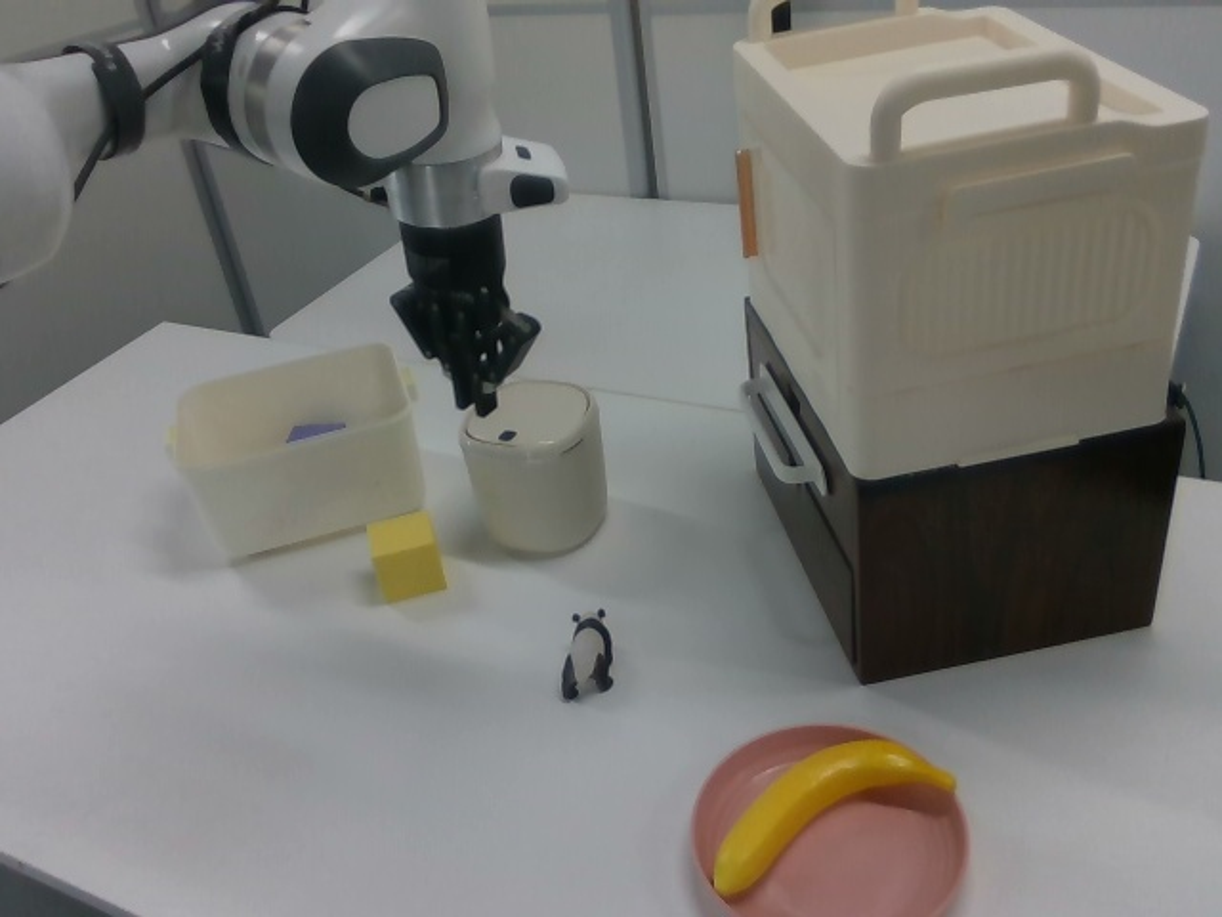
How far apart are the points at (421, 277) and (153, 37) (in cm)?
23.3
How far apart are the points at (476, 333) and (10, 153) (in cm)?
39.0
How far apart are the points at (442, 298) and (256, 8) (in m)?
0.243
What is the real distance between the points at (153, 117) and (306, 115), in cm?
11.3
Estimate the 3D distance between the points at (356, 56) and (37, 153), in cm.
20.2
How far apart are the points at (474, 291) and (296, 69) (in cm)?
22.6
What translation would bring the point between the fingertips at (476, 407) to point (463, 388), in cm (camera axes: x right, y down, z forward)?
-1.0, -1.5, -1.1
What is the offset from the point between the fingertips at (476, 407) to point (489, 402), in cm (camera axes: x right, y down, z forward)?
1.4, -0.4, -2.4
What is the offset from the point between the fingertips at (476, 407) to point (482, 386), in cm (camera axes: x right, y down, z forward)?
0.8, -1.5, -2.9
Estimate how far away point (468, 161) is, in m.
0.787
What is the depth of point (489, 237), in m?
0.838
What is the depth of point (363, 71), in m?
0.686
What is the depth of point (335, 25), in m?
0.694
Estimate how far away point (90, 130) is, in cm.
68.6
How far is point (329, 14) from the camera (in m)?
0.702
